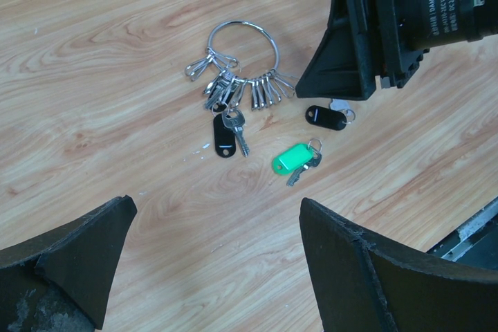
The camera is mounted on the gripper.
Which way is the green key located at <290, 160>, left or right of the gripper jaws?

right

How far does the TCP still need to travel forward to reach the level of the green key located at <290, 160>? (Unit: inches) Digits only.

4.8

